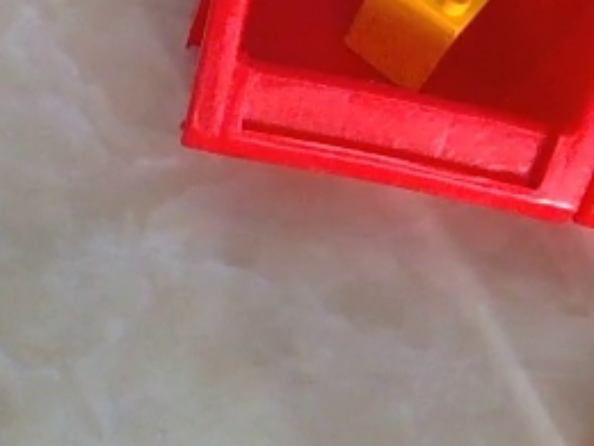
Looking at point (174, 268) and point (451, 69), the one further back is point (451, 69).
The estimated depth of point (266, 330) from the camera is 26.4cm.
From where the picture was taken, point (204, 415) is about 24.7cm away.
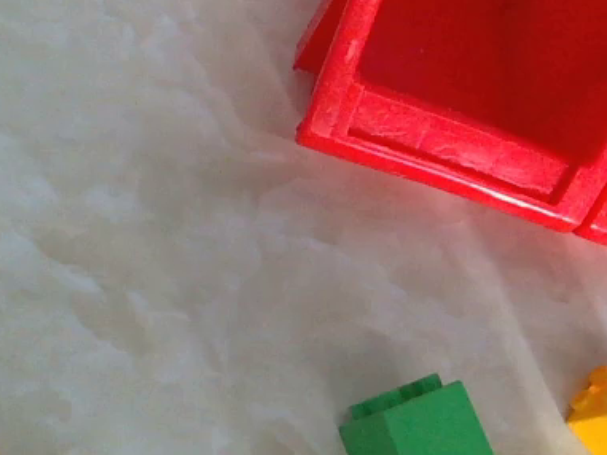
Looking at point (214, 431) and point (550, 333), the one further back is point (550, 333).
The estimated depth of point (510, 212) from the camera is 24.5cm.
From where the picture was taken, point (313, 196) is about 24.4cm away.
